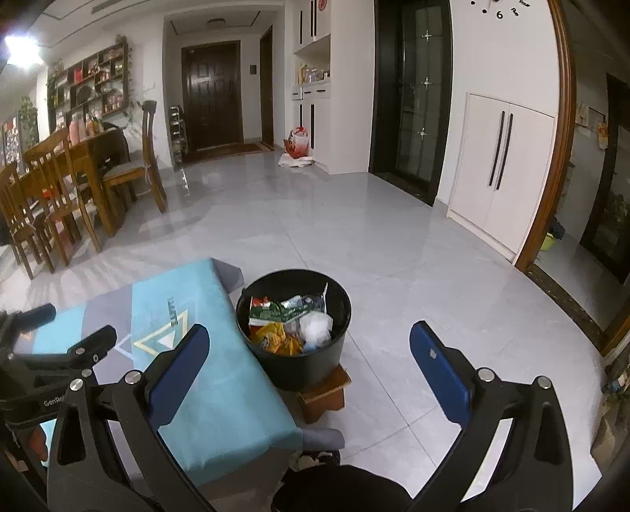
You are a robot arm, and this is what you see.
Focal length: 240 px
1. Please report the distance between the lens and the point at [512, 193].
~101.8 centimeters
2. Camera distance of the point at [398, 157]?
~228.3 centimeters
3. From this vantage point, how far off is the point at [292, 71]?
~235.7 centimeters
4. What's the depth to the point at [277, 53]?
~246.1 centimeters
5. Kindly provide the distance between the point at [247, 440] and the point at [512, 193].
~159.0 centimeters
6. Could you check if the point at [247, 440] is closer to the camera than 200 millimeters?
no
